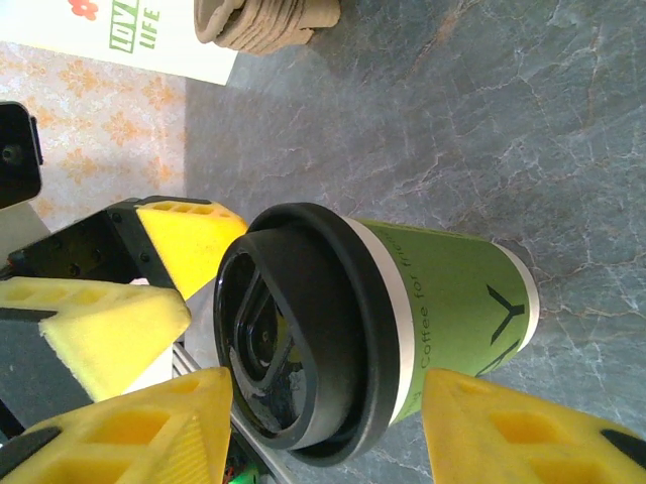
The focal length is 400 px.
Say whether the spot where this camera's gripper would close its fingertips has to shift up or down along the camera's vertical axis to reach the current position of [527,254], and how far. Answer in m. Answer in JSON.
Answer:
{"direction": "up", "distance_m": 0.028}

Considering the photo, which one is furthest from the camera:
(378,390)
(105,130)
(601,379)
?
(105,130)

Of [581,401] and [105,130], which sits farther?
[105,130]

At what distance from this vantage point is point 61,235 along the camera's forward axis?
0.605ft

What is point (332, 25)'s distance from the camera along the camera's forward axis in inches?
12.05

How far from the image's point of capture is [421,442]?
23.7 centimetres

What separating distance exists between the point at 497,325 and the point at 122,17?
45.2 cm

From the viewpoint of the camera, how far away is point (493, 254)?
0.167 metres

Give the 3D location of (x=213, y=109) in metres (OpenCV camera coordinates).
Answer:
(-0.160, -0.182, 0.553)

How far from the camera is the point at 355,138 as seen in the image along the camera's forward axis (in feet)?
0.947

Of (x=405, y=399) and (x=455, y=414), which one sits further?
(x=405, y=399)

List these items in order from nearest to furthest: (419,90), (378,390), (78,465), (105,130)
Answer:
(78,465)
(378,390)
(419,90)
(105,130)

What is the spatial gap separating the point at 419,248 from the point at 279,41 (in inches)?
8.77

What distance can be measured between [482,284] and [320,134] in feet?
0.715

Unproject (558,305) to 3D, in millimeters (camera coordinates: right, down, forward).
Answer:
(101, 29, 171)

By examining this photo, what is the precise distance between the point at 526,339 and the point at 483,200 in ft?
0.232

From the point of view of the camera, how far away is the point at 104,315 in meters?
0.122

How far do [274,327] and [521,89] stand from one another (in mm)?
158

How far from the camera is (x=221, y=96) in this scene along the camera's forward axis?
20.64 inches

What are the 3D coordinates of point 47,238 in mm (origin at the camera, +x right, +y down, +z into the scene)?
(-127, 0, 177)

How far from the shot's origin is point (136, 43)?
42.5cm

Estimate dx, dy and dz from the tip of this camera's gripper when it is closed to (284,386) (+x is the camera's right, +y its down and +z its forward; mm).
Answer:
(-14, 11, 29)

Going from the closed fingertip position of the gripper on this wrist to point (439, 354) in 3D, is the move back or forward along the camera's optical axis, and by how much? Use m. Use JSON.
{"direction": "forward", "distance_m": 0.031}

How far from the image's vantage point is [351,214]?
0.964 feet

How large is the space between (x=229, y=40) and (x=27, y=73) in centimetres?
51.8

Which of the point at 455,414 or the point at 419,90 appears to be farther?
the point at 419,90

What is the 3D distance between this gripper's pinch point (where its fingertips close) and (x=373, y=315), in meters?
0.024
